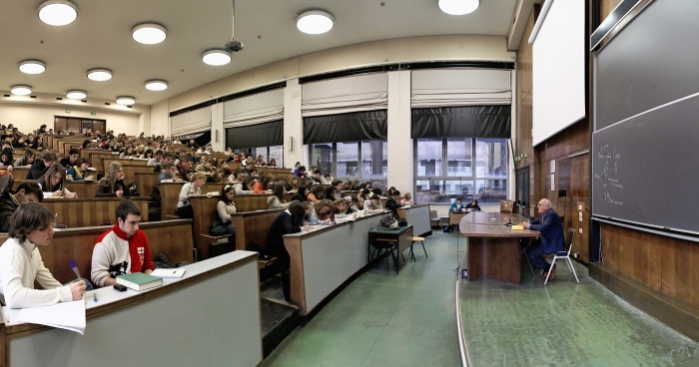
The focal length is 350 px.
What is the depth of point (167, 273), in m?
1.852
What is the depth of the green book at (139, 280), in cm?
165.7
